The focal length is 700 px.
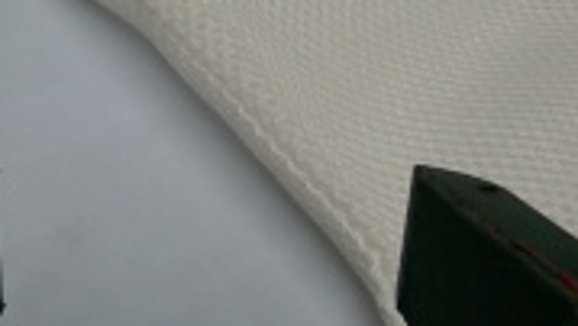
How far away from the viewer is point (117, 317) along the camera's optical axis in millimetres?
151

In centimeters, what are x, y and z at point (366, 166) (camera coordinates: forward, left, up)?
(19.3, -1.9, -0.1)

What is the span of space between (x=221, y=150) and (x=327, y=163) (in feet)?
0.091

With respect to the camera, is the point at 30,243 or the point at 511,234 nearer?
the point at 511,234

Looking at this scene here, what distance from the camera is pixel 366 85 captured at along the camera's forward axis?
0.211 meters

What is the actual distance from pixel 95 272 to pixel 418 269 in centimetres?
8.3

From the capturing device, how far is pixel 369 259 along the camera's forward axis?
0.169 metres

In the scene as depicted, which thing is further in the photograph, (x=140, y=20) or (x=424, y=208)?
(x=140, y=20)

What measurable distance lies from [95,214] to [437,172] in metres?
0.092

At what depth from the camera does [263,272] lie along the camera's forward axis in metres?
0.168

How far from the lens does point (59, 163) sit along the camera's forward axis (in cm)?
17.2

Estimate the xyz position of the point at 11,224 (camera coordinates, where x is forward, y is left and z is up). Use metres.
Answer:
(0.158, 0.066, -0.015)

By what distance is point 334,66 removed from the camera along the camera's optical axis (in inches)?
8.33

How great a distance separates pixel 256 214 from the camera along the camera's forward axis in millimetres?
178

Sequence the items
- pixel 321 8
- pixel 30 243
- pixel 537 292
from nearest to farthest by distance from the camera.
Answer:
1. pixel 537 292
2. pixel 30 243
3. pixel 321 8

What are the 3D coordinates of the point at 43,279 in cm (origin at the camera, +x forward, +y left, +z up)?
(15.2, 5.6, -2.7)

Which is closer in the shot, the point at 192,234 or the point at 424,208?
the point at 424,208

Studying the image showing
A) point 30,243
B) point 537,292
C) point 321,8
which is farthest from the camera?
point 321,8

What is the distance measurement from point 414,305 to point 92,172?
98mm

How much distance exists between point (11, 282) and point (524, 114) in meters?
0.151

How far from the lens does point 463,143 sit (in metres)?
0.206

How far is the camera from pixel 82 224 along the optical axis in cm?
16.3

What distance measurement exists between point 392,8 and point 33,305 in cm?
14.8
